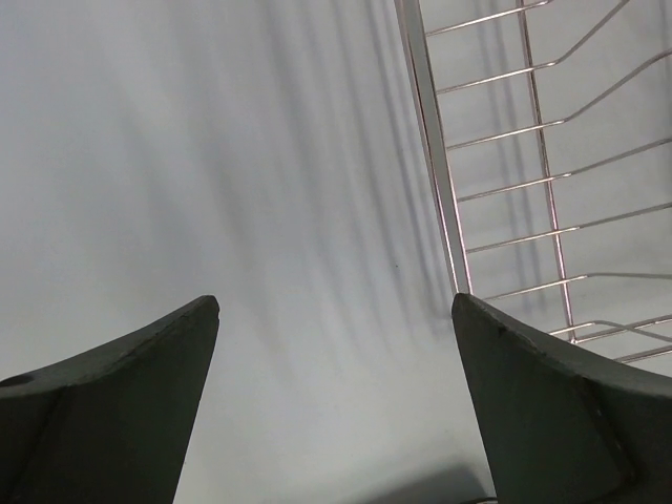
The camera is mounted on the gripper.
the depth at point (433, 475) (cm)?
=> 28.3 cm
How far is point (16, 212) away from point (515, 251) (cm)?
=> 29.9 cm
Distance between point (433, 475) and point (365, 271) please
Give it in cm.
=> 15.4 cm
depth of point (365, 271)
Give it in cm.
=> 25.4 cm
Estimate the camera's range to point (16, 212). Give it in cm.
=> 23.7 cm
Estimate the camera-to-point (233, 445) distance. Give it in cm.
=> 27.2 cm
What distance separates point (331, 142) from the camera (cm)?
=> 23.8 cm
